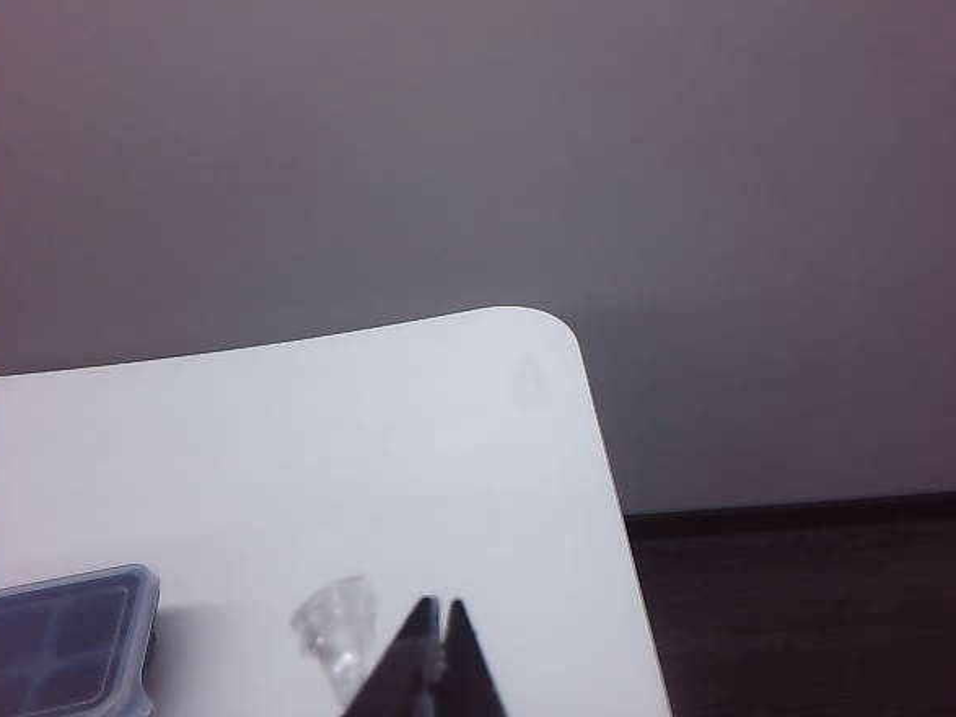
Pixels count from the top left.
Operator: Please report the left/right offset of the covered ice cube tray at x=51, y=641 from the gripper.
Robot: Estimate: 17.2 centimetres left.
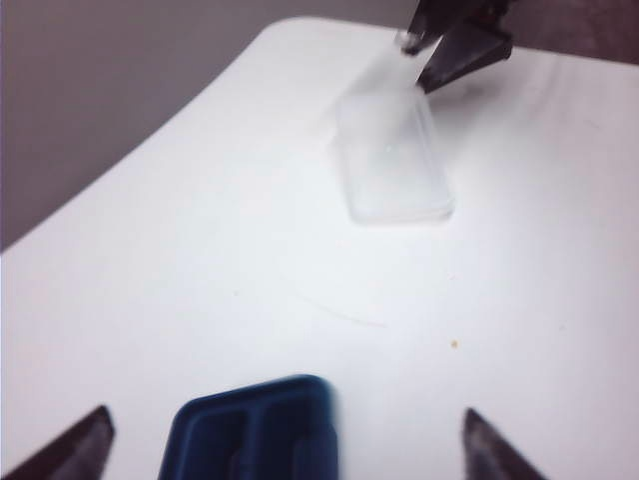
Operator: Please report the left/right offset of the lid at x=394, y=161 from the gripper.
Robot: Estimate: 5.7 centimetres right.
